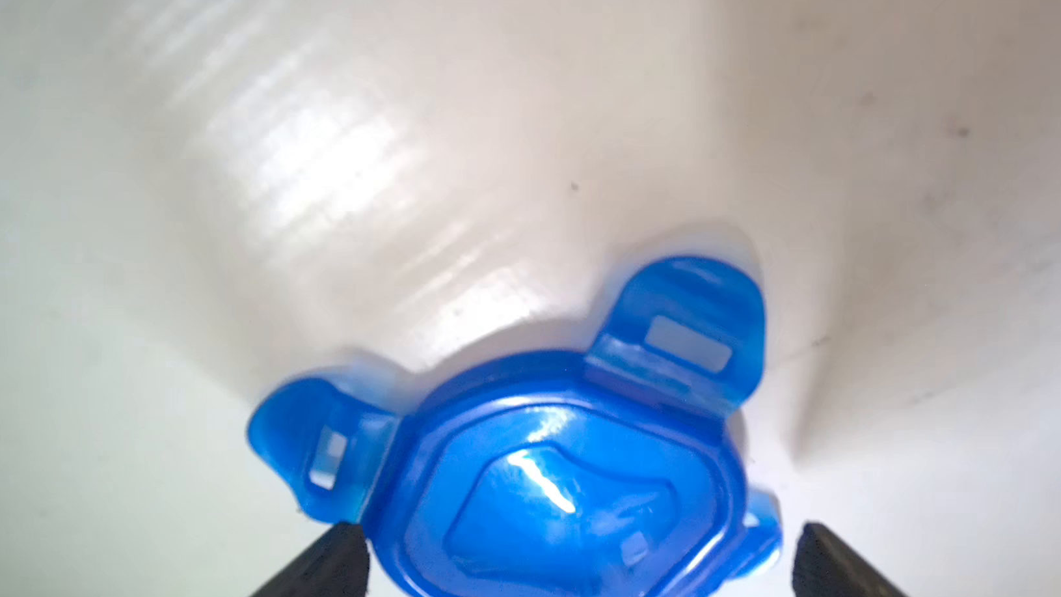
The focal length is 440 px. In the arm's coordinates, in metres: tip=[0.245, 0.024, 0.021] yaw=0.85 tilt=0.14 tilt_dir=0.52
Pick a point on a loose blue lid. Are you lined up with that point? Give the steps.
Loose blue lid: at (557, 504)
Spot straight below the gripper: (577, 526)
Offset right in the picture ≈ -0.004 m
Offset up in the picture ≈ 0.007 m
Picture right, in the arm's axes = (cos(yaw), sin(yaw)) = (cos(0.85), sin(0.85)) = (0.660, 0.751)
Picture up, in the arm's axes = (-sin(yaw), cos(yaw)) = (-0.751, 0.660)
Move = offset right · picture right + offset up · picture up = -0.004 · (0.660, 0.751) + 0.007 · (-0.751, 0.660) = (-0.008, 0.002) m
Target = tip + move = (0.245, 0.024) + (-0.008, 0.002) = (0.237, 0.026) m
Distance to move = √((-0.008)² + 0.002²) = 0.008 m
Lined up (within 0.02 m)? 0.008 < 0.02, so yes
